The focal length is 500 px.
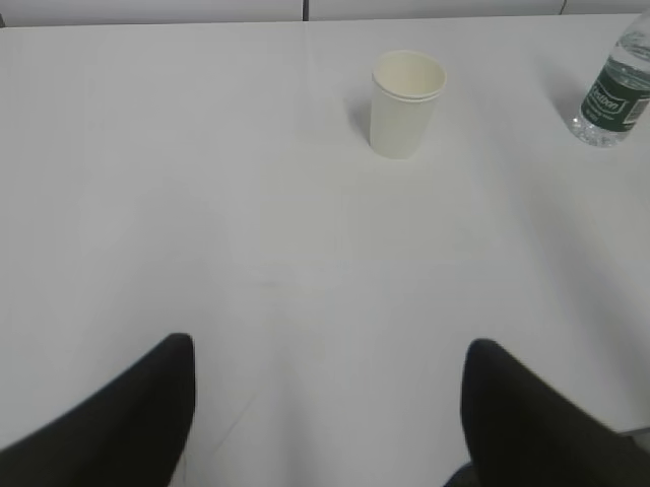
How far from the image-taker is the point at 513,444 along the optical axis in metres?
0.09

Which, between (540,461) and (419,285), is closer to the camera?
(540,461)

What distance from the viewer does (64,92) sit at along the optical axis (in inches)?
21.52

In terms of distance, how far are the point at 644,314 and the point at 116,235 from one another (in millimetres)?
440

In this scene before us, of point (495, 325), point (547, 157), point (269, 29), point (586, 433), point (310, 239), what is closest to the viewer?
point (586, 433)

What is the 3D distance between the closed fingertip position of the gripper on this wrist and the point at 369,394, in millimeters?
247

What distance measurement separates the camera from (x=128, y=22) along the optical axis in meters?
0.67

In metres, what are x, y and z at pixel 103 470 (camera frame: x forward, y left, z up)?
(0.073, 0.032, -0.035)

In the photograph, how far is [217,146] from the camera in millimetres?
506

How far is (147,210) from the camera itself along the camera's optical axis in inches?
17.60

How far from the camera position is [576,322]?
1.305ft

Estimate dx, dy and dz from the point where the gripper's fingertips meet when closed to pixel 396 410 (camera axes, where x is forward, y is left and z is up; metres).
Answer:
(0.224, -0.047, -0.094)

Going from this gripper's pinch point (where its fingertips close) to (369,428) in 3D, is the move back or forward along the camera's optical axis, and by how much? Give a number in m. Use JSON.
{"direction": "forward", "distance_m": 0.215}

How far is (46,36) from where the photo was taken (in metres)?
0.62

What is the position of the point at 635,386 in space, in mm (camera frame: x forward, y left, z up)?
(366, -225, -116)

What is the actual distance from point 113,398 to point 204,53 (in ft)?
1.94

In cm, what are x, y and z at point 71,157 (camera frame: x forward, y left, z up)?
(48.3, 24.3, 6.6)

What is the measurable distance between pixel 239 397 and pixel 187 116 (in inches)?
12.43

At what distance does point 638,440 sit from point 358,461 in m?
0.20

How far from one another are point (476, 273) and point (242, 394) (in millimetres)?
215

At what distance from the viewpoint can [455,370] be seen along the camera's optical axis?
14.40 inches

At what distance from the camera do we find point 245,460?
319 millimetres

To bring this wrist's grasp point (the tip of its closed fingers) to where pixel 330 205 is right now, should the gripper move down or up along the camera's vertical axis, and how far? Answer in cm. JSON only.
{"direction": "up", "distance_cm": 5.2}

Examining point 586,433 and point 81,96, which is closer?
point 586,433

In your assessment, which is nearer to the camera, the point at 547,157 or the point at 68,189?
the point at 68,189

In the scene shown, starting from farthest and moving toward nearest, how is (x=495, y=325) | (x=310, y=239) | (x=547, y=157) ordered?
(x=547, y=157) → (x=310, y=239) → (x=495, y=325)

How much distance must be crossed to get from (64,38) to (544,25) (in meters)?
0.64
